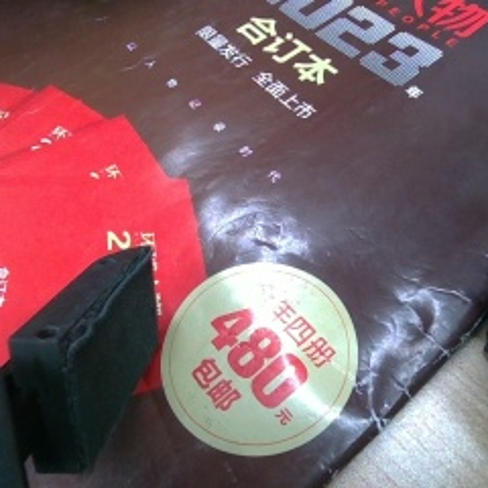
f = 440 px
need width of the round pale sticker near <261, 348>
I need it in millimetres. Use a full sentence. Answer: The round pale sticker near <261, 348> has a width of 42 mm.
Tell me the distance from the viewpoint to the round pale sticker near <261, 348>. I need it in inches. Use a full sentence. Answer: From the lens, the round pale sticker near <261, 348> is about 3.8 in away.
